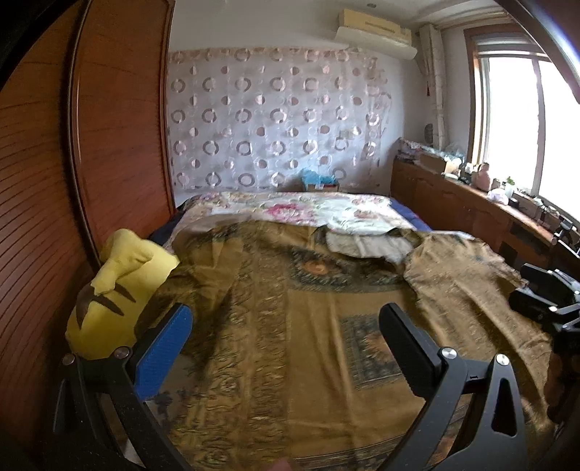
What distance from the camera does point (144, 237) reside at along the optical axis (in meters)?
0.87

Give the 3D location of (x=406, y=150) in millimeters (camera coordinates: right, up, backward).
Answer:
(1268, 975, -1925)

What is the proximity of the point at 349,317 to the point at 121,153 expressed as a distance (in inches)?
36.23

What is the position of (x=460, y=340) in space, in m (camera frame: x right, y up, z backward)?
(0.225, -0.123, -0.199)

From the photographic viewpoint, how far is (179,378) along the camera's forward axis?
17.1cm

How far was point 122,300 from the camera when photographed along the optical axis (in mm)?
376

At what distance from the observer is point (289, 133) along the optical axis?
189.4 centimetres

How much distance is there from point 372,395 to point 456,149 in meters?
2.35

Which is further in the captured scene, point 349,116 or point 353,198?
point 349,116

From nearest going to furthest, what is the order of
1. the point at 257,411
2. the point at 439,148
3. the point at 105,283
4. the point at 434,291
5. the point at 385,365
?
the point at 257,411
the point at 385,365
the point at 434,291
the point at 105,283
the point at 439,148

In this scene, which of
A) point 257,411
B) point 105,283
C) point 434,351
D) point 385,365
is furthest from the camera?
point 105,283

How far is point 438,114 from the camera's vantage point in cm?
157.4

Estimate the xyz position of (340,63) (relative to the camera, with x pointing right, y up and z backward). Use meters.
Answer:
(0.530, 1.711, -1.567)

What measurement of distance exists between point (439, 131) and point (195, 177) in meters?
2.48

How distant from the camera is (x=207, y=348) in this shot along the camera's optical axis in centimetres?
19.6

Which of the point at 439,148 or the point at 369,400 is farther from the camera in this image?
the point at 439,148

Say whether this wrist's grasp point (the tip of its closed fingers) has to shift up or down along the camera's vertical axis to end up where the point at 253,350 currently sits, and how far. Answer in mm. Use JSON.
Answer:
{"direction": "down", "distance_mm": 71}

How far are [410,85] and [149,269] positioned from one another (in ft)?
8.95

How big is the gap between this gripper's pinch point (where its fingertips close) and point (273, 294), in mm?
135

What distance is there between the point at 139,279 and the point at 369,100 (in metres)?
2.33

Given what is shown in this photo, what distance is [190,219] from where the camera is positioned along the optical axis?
1035 millimetres

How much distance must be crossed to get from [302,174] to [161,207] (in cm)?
141.6

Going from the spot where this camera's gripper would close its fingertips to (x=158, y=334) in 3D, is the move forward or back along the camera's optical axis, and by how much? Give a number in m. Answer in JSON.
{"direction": "back", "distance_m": 0.055}

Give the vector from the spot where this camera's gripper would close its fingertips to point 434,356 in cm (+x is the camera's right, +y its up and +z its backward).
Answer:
(5.3, -0.5, 7.2)

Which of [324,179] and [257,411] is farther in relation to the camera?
[324,179]

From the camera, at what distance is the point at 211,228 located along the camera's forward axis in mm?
377

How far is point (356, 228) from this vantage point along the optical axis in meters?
1.07
